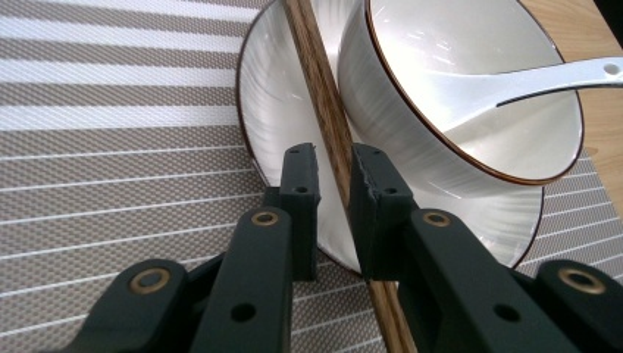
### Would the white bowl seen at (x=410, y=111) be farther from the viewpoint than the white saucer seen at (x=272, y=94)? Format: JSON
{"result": false}

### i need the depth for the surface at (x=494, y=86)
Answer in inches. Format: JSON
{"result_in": 6.1}

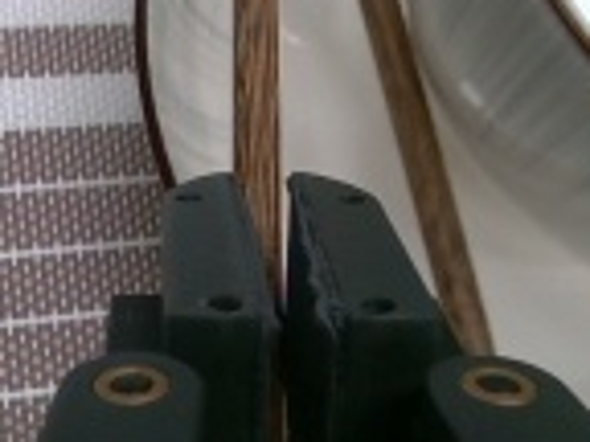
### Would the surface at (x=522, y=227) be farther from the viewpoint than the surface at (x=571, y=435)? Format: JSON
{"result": true}

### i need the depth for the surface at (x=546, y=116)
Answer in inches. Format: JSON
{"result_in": 4.8}

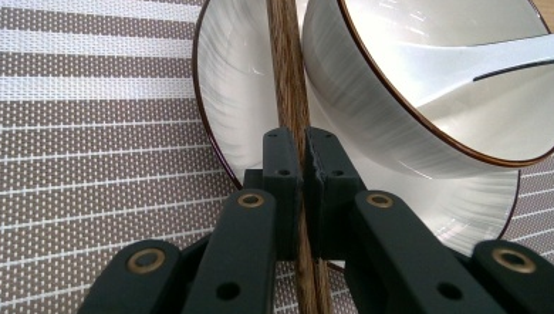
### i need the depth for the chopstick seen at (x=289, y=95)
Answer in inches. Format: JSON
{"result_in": 4.5}

